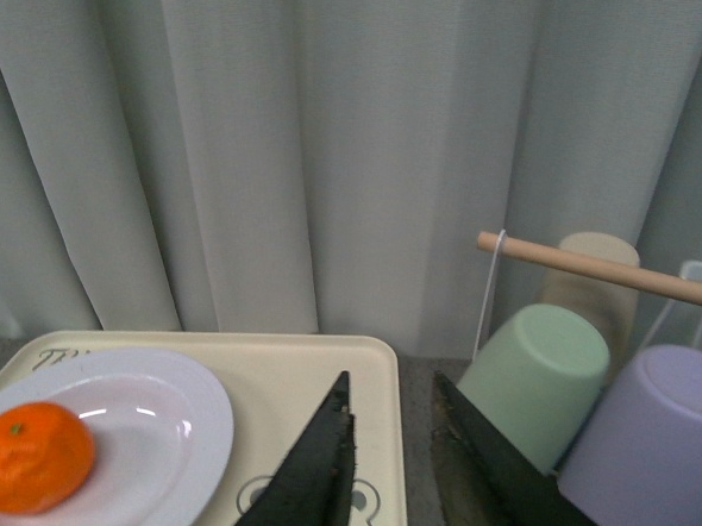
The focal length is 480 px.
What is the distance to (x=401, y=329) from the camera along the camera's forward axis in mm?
469

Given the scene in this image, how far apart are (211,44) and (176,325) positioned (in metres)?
0.298

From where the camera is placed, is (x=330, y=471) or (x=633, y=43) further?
(x=633, y=43)

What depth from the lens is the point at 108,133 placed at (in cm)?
37.7

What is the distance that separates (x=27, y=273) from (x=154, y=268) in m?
0.130

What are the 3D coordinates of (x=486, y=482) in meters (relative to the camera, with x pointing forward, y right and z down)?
(0.069, 0.020, 0.032)

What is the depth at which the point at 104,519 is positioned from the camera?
0.327 meters

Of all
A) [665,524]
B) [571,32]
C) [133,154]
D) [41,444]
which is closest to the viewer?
[665,524]

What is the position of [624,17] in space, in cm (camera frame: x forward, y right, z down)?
(33.1, 18.7, -16.9)

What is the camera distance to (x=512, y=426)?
10.53 inches

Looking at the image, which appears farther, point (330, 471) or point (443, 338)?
point (443, 338)

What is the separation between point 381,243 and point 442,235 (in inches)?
2.15

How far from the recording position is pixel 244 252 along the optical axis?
0.423 metres

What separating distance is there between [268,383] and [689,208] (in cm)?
41.8

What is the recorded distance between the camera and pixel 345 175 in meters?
0.399

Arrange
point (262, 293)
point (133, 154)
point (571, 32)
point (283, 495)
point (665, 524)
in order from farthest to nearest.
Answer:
point (262, 293), point (133, 154), point (571, 32), point (665, 524), point (283, 495)

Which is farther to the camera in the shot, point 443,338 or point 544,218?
point 443,338

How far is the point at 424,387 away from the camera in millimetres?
448

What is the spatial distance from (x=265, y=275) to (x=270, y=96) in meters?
0.164

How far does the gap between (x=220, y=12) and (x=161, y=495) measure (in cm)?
34.3

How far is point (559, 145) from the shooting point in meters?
0.397

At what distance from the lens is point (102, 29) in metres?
0.354

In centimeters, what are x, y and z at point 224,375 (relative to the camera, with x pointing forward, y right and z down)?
(45.6, -12.3, 11.0)
